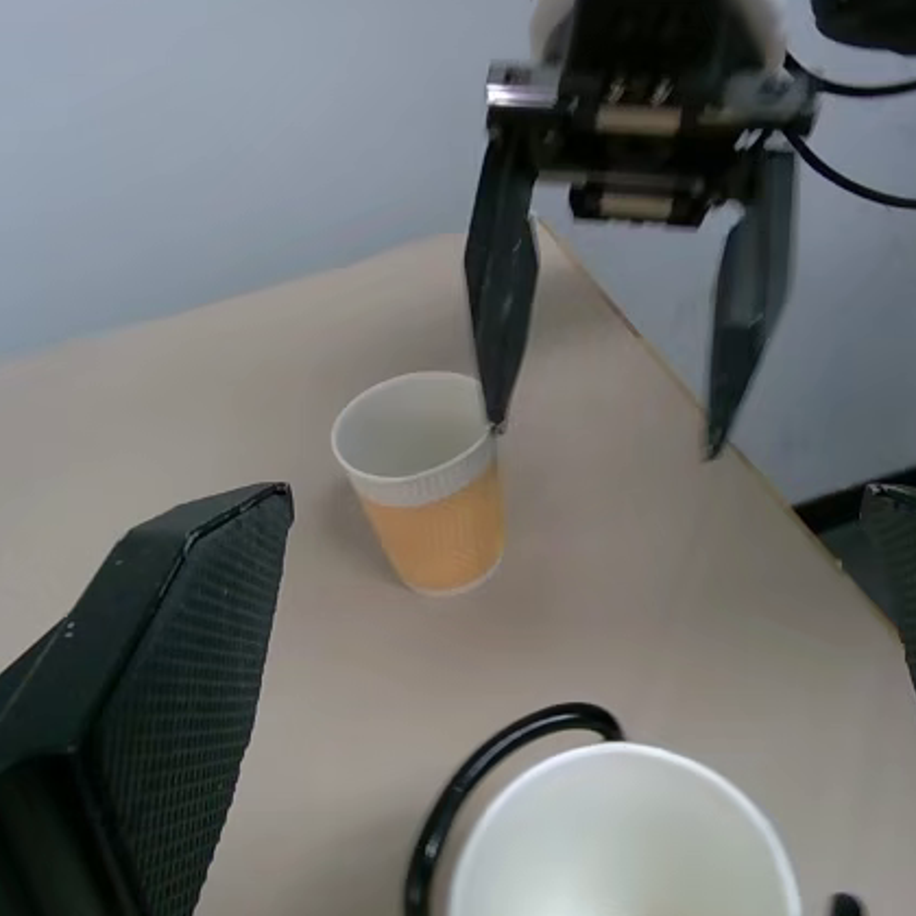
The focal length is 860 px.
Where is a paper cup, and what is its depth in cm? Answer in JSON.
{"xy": [395, 432], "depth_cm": 38.4}
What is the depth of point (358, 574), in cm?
41.2
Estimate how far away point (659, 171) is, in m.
0.215
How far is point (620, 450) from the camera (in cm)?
44.5
